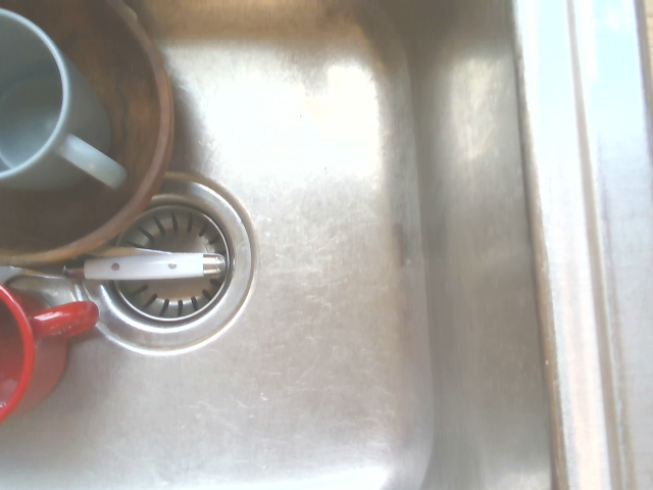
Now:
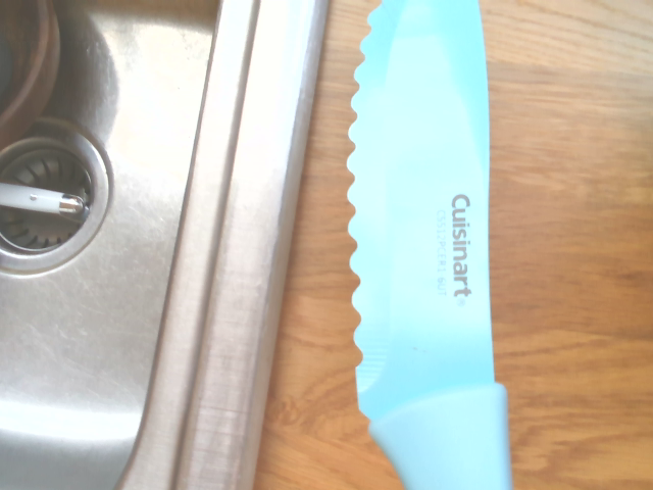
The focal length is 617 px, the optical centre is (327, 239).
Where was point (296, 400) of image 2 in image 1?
out of view
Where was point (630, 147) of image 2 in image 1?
out of view
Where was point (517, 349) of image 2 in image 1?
out of view
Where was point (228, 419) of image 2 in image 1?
out of view
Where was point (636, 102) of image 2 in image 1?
out of view
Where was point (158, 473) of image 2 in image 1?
out of view
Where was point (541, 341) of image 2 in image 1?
out of view
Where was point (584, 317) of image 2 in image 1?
out of view
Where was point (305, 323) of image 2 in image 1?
out of view
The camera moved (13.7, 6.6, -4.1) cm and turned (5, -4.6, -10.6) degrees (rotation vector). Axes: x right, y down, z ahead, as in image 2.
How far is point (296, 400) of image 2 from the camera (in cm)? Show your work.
Same point in image 1: out of view, so can't triangulate
Depth ~ 22.3 cm
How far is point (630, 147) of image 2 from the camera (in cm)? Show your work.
Same point in image 1: out of view, so can't triangulate
Depth ~ 22.9 cm
